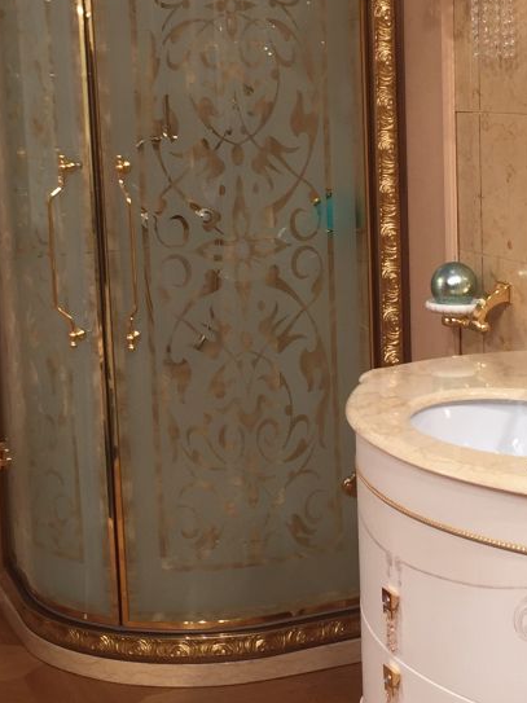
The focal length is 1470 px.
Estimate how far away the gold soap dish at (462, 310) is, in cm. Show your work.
Endpoints: (426, 309), (511, 289)
Real size ~ 17.2 cm
Size in the image = sqrt((511 - 426)**2 + (309 - 289)**2) = 87 px
Distance from the camera = focal length * real size / size in the image = 1470 * 17.2 / 87 = 290.6 cm
